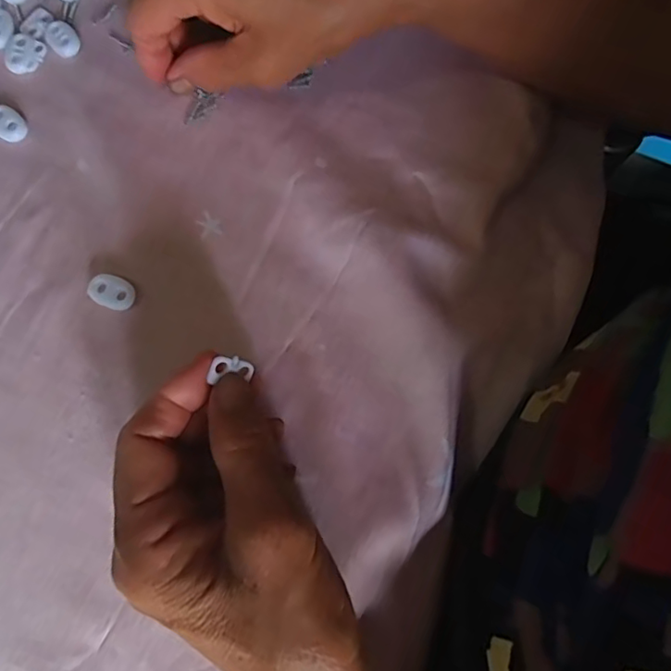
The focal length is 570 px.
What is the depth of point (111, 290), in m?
0.27
